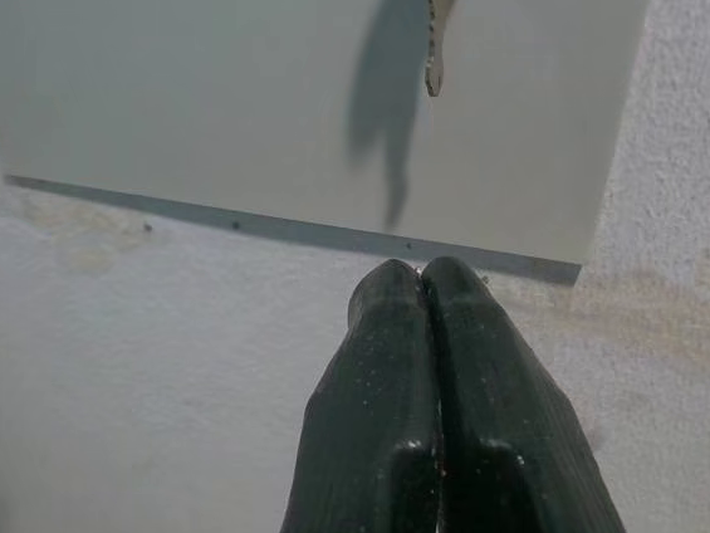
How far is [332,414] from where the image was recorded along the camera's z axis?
6.2 centimetres

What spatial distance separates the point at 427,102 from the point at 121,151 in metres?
0.13

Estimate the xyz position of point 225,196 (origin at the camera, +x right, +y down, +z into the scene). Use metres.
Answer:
(-0.051, -0.028, 0.204)

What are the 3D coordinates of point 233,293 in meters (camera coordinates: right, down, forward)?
(-0.054, 0.012, 0.228)

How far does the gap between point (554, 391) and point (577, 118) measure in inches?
4.21

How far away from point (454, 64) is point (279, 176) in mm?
76

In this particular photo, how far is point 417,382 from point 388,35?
12.4 cm

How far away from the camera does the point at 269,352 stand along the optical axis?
23.6 centimetres

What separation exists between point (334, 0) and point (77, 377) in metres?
0.26

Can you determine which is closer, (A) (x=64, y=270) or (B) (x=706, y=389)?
(B) (x=706, y=389)

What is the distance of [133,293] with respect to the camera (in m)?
0.25

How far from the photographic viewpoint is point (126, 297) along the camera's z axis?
25.4cm

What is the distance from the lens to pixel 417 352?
0.07 metres

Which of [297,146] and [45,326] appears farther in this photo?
[45,326]

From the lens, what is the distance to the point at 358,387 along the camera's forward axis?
0.208ft

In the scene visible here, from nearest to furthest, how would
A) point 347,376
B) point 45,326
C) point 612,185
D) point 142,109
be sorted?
point 347,376 < point 612,185 < point 142,109 < point 45,326

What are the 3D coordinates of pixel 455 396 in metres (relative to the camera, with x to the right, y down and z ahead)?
(0.013, 0.016, 0.064)

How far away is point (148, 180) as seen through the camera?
21.5cm

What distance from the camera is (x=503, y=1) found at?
0.453 ft

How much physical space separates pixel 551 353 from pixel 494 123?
0.287 feet

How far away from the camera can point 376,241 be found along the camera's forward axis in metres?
0.19

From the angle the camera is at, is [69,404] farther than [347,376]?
Yes

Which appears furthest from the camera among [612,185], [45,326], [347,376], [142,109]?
[45,326]
